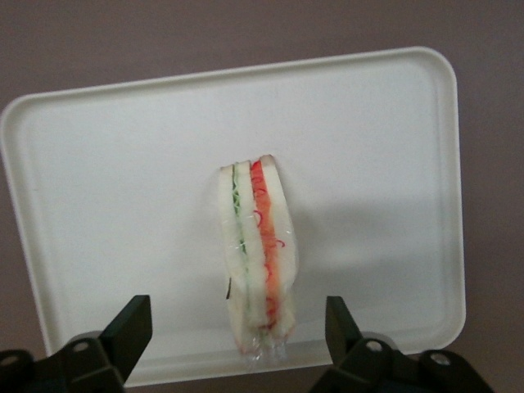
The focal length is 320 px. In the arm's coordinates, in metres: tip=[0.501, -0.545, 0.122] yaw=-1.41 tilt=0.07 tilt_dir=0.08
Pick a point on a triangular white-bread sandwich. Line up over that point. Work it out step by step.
Triangular white-bread sandwich: pixel (255, 258)
Where the gripper would land: (245, 271)
Offset right in the image ~ 0.007 m
Offset up in the image ~ 0.008 m
Image right, in the arm's axes = (cos(yaw), sin(yaw)) = (cos(-1.41), sin(-1.41)) = (0.160, -0.987)
Image up, in the arm's axes = (-sin(yaw), cos(yaw)) = (0.987, 0.160)
Move = offset right * image right + offset up * image up = 0.007 * (0.160, -0.987) + 0.008 * (0.987, 0.160) = (0.009, -0.006) m
Goal = tip + move = (0.501, -0.545) + (0.009, -0.006) = (0.510, -0.551) m
Length of the move = sqrt(0.009**2 + (-0.006)**2) = 0.011 m
Already lined up (within 0.02 m)? 0.011 < 0.02, so yes
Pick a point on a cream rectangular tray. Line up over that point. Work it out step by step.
Cream rectangular tray: pixel (99, 164)
Where the gripper would land: (245, 271)
Offset right in the image ~ -0.128 m
Offset up in the image ~ 0.074 m
Image right, in the arm's axes = (cos(yaw), sin(yaw)) = (cos(-1.41), sin(-1.41)) = (0.160, -0.987)
Image up, in the arm's axes = (-sin(yaw), cos(yaw)) = (0.987, 0.160)
Move = offset right * image right + offset up * image up = -0.128 * (0.160, -0.987) + 0.074 * (0.987, 0.160) = (0.053, 0.138) m
Goal = tip + move = (0.501, -0.545) + (0.053, 0.138) = (0.554, -0.407) m
Length of the move = sqrt(0.053**2 + 0.138**2) = 0.148 m
Already lined up (within 0.02 m)? 0.148 >= 0.02, so no
